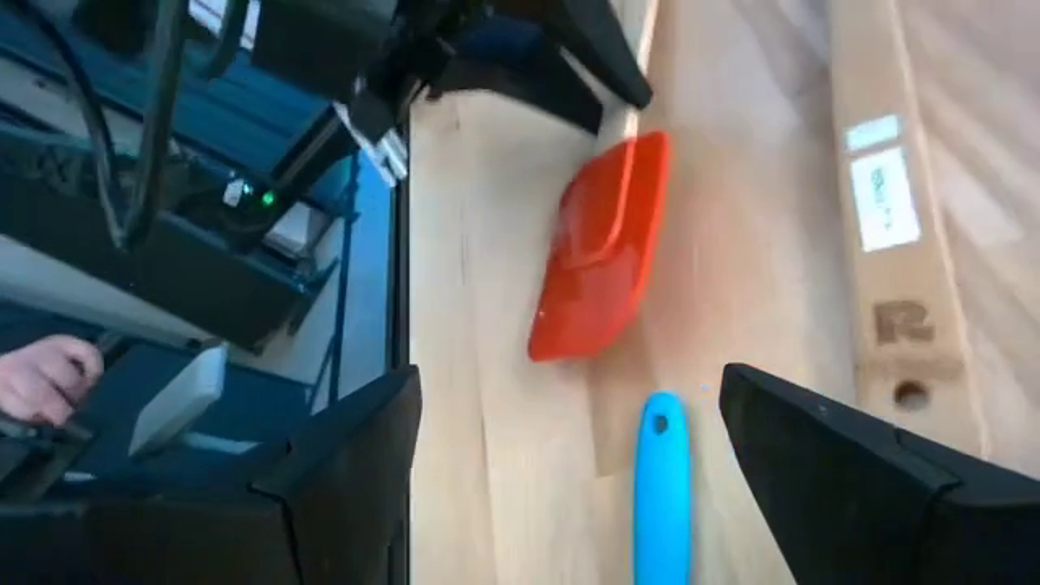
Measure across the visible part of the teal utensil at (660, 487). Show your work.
True size ≈ 1.8 cm
Opposite edges: (632, 487), (693, 487)
Size in pixels = 693 − 632 = 61 px
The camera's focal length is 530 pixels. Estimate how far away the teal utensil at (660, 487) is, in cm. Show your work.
Distance = focal length × true size ÷ size in pixels = 530 × 1.8 ÷ 61 = 15.6 cm
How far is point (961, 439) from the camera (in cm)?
11.6
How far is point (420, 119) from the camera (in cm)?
39.3
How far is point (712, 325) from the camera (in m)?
0.173
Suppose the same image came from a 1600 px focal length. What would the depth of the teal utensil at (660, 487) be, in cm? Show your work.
Distance = focal length × true size ÷ size in pixels = 1600 × 1.8 ÷ 61 = 47.2 cm
